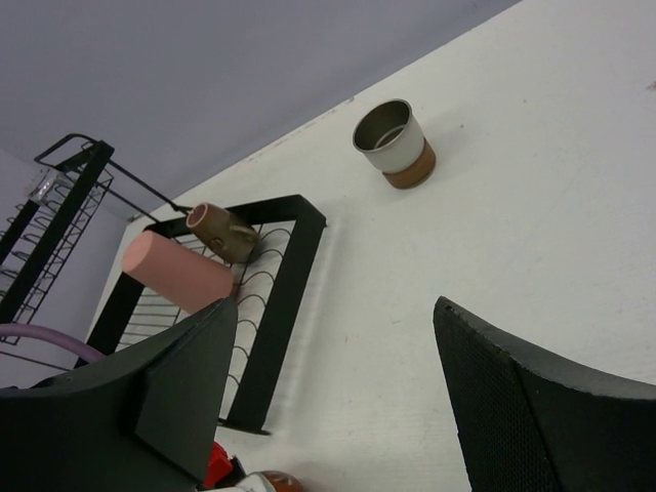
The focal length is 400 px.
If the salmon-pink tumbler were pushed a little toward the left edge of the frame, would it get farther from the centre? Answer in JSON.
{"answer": "yes"}
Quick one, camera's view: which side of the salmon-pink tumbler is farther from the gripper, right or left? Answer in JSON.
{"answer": "left"}
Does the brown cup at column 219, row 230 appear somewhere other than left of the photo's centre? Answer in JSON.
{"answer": "no"}
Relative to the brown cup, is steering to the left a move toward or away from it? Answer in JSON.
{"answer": "toward"}
